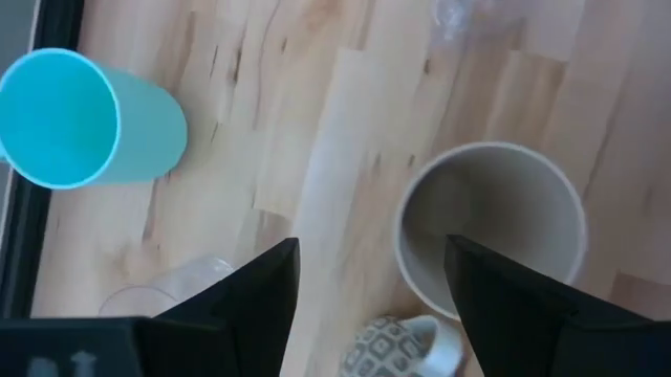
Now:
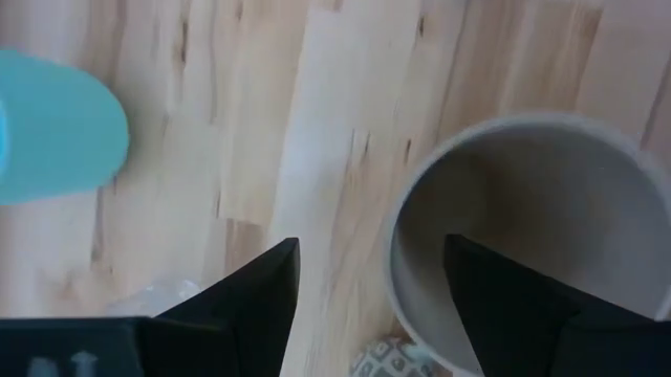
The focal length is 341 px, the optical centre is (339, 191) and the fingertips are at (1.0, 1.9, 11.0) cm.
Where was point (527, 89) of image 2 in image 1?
[507, 121]
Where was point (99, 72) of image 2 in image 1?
[166, 84]
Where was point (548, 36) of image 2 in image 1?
[524, 81]
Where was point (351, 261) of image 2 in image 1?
[360, 249]
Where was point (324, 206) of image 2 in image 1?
[340, 204]
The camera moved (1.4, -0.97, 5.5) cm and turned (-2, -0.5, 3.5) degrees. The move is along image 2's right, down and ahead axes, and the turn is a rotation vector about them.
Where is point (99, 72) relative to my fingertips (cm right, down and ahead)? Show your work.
Match in image 1: (166, 84)
Lens distortion: small
Corrected for the turn = (166, 84) rotated by (2, 0.5, -3.5) degrees = (161, 82)
Disparity in x = 161 - 99 = 62 px
Pixels from centre = 161 - 339 = -178 px
Depth = (focal length × move right - pixels from centre × move ahead) / disparity = (341 × 1.4 - (-178) × 5.5) / 62 = (477.4 - (-979)) / 62 = 1456.4 / 62 = 23.5 cm
Right of the camera ≈ -16.8 cm
Down from the camera ≈ -8.3 cm
Offset = (right, down, depth) - fingertips = (-16.8, -8.3, 23.5) - (1.0, 1.9, 11.0) = (-17.8, -10.2, 12.5) cm
Is that point where the fingertips would close? no
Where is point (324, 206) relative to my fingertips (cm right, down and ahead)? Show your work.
Match in image 1: (340, 204)
Lens distortion: small
Corrected for the turn = (340, 204) rotated by (2, 0.5, -3.5) degrees = (343, 192)
Disparity in x = 343 - 324 = 19 px
Pixels from centre = 343 - 339 = 4 px
Depth = (focal length × move right - pixels from centre × move ahead) / disparity = (341 × 1.4 - 4 × 5.5) / 19 = (477.4 - 22) / 19 = 455.4 / 19 = 24.0 cm
Right of the camera = (x - centre x) × depth / focal length = (324 - 339) × 24.0 / 341 = -1.1 cm
Down from the camera = (y - centre y) × depth / focal length = (206 - 191) × 24.0 / 341 = 1.1 cm
Offset = (right, down, depth) - fingertips = (-1.1, 1.1, 24.0) - (1.0, 1.9, 11.0) = (-2.1, -0.8, 13.0) cm
Is that point where the fingertips would close? no
